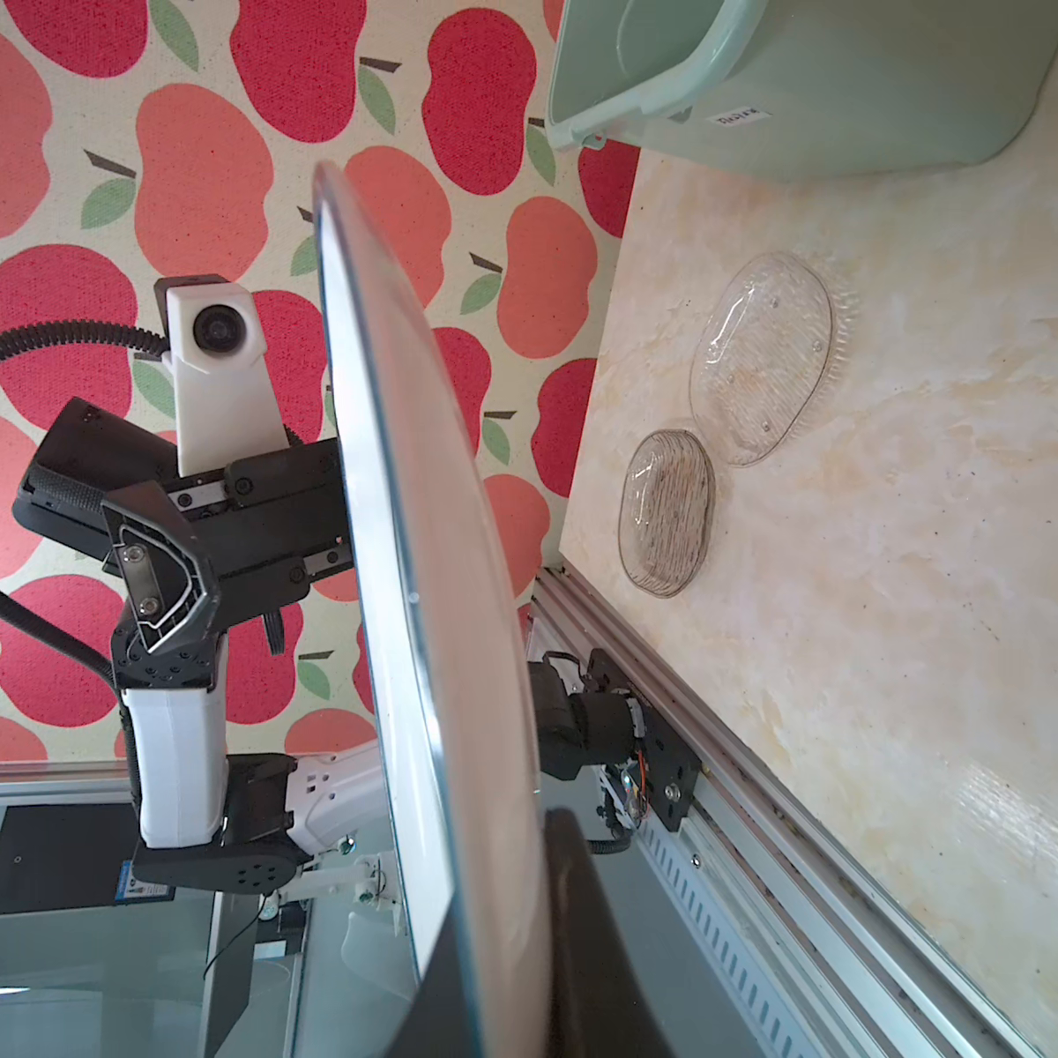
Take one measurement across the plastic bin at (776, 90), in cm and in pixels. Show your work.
Physical size ≈ 28.7 cm
Edge pixels: (550, 90), (1038, 90)
Size in the image = 1038 − 550 = 488 px
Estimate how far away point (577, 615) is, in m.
0.732
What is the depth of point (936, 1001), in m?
0.305
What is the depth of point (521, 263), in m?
0.763
